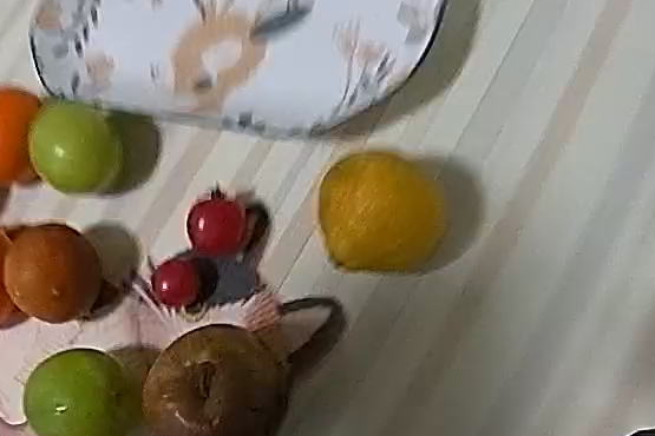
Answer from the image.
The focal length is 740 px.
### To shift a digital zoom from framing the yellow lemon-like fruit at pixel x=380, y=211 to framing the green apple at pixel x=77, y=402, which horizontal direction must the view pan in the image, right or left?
Left

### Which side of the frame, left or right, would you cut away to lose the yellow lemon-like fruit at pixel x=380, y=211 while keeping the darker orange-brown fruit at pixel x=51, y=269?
Right

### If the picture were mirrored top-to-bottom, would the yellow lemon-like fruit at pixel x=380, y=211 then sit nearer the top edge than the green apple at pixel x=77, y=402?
No

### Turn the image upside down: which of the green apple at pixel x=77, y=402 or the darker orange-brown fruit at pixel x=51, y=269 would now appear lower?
The darker orange-brown fruit

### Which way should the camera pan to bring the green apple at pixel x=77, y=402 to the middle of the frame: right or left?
Left

